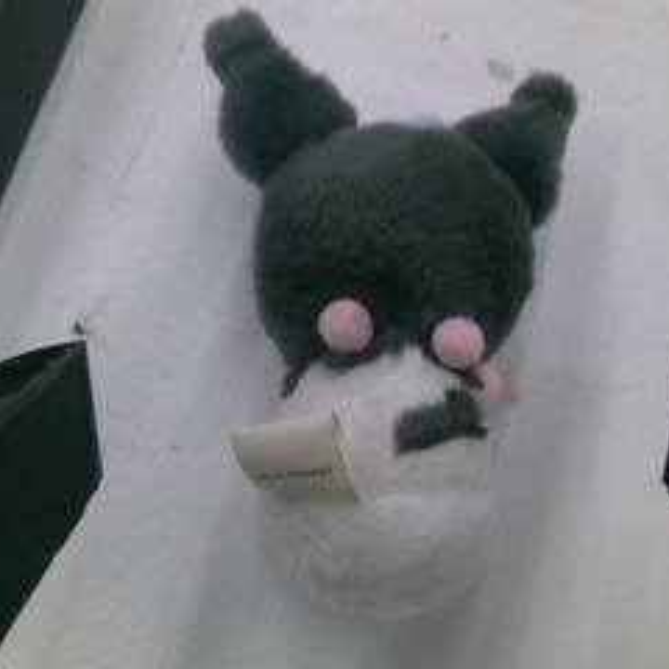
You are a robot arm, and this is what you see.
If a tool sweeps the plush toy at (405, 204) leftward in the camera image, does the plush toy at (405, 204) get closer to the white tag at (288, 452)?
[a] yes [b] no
a

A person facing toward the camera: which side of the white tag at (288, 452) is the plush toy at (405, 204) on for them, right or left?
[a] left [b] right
a

